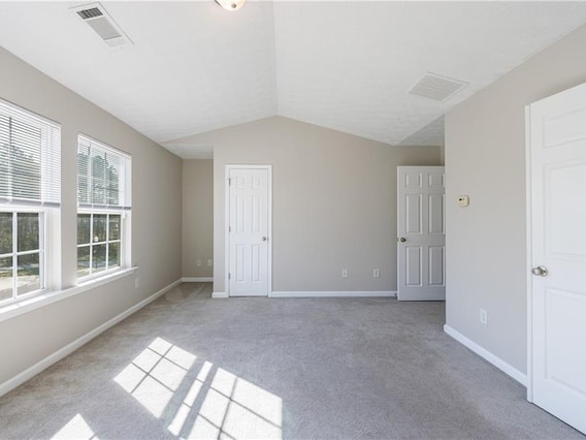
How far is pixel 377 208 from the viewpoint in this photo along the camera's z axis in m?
4.54

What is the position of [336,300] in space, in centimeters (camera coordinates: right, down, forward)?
(67, 123, 432)

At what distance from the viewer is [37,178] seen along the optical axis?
2.21 meters

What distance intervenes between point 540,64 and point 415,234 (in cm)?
264

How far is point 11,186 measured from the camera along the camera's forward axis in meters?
1.99

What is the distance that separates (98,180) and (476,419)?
12.6 feet

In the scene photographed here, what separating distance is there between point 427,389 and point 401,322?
4.55ft

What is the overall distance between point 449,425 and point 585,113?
77.3 inches

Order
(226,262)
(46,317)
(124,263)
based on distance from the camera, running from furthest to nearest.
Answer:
(226,262) → (124,263) → (46,317)

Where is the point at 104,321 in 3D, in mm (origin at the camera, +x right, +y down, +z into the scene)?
(-2030, 1093, 2986)

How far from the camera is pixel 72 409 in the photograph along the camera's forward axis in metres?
1.74

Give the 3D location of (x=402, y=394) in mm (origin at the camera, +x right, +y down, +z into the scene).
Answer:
(767, 1216, 1974)

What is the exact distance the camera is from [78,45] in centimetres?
205

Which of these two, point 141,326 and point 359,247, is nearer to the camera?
point 141,326

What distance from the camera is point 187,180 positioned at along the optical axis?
5448 millimetres

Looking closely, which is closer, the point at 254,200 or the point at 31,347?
the point at 31,347

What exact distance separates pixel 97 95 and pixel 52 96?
450 mm

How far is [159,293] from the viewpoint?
4.39 metres

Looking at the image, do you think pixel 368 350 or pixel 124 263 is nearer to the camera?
pixel 368 350

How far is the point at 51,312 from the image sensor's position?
7.47 feet

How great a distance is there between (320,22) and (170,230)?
4.00 m

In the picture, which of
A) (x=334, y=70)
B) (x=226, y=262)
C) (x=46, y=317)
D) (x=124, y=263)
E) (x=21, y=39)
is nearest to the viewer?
(x=21, y=39)

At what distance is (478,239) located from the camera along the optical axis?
264cm
